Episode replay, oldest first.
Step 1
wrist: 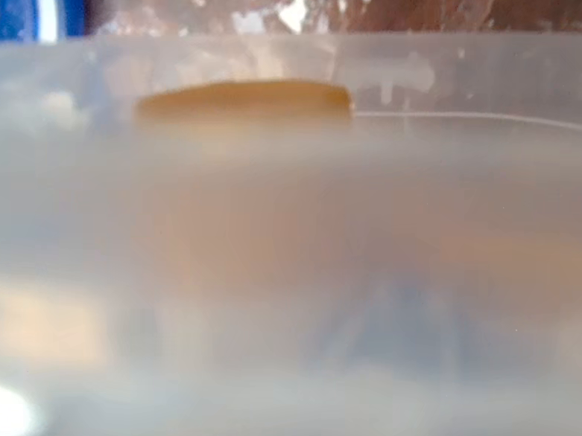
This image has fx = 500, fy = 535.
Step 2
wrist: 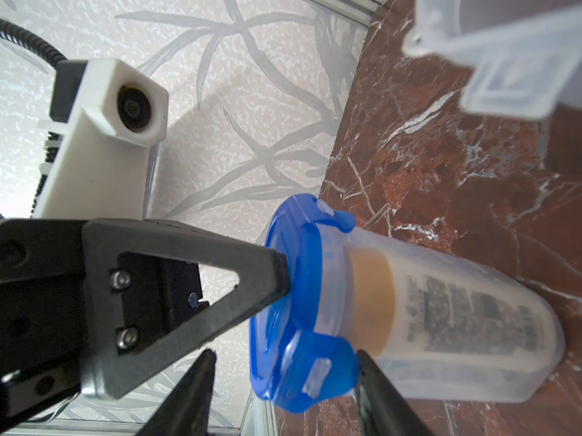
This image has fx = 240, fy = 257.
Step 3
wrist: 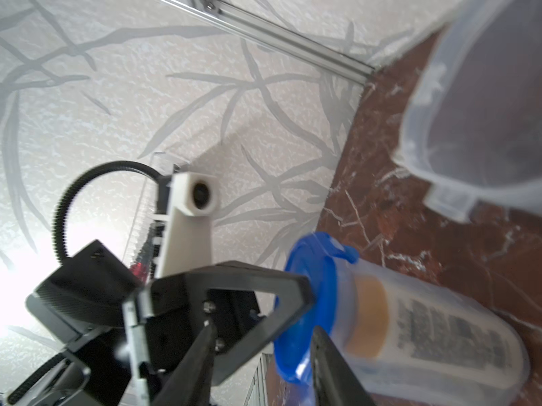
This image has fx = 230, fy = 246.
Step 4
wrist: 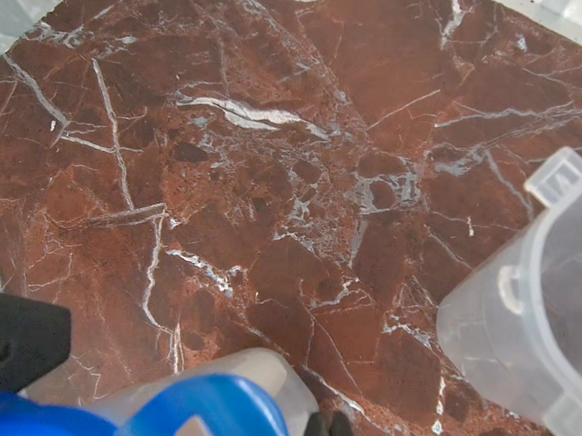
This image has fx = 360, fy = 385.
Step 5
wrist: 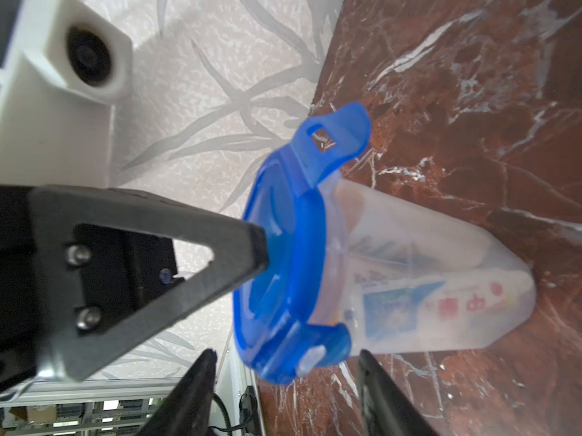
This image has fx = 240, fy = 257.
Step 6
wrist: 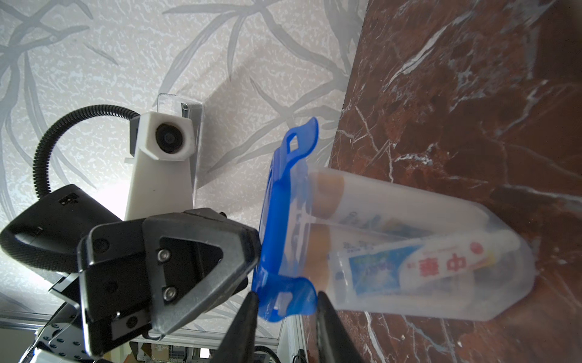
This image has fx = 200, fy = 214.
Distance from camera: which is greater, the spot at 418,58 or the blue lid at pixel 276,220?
the spot at 418,58
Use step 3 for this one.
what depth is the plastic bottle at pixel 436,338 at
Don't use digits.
fourteen centimetres
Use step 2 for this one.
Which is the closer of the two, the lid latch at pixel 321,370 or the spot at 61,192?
the lid latch at pixel 321,370
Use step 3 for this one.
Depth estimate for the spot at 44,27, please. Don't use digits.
forty-six centimetres
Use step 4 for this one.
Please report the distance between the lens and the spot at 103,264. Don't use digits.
twenty-six centimetres
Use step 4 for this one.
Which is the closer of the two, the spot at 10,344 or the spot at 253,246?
the spot at 10,344
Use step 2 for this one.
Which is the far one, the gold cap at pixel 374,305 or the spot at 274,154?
the spot at 274,154
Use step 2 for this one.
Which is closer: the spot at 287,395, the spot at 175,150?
the spot at 287,395
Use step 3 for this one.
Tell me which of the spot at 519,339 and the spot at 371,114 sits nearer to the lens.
the spot at 519,339
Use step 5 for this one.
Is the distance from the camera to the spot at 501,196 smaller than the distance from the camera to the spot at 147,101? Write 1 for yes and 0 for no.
1
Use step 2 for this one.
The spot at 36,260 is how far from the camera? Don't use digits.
eight centimetres
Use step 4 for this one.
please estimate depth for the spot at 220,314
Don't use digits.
twenty-three centimetres
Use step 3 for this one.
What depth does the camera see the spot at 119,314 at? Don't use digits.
eighteen centimetres
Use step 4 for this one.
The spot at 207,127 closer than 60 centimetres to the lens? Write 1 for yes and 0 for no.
1
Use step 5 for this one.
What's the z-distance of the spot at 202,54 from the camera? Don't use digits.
forty-three centimetres
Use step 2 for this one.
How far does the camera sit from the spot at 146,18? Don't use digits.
forty-two centimetres
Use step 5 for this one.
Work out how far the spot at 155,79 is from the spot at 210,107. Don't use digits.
ten centimetres
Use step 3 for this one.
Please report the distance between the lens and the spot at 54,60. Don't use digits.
forty-seven centimetres
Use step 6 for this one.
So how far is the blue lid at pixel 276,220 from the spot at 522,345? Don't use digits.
fifteen centimetres
